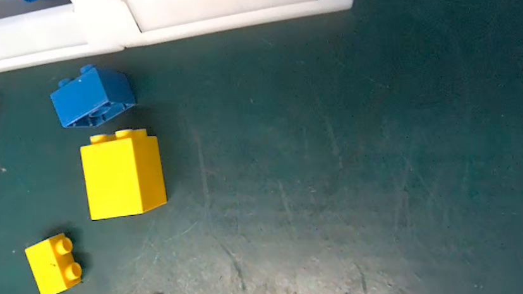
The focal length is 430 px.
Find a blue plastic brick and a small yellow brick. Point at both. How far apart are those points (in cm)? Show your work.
Blue plastic brick: pixel (93, 99), depth ≈ 23.1 cm
Small yellow brick: pixel (55, 270), depth ≈ 26.4 cm
Offset in the image plane ≈ 10.0 cm
Depth offset = 26.4 - 23.1 = 3.3 cm
Distance = √(offset in the image plane² + depth offset²) = √(10.0² + 3.3²) = 10.5 cm
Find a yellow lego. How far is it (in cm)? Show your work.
Location: (122, 162)
Edges: (116, 132), (129, 214)
Apparent span = √((129 - 116)² + (214 - 132)²) = 83 px
Actual span ≈ 4.3 cm
Distance from the camera = focal length × actual span / apparent span = 430 × 4.3 / 83 = 22.3 cm
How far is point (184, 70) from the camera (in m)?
0.251
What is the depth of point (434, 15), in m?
0.217
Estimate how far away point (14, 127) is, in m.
0.281
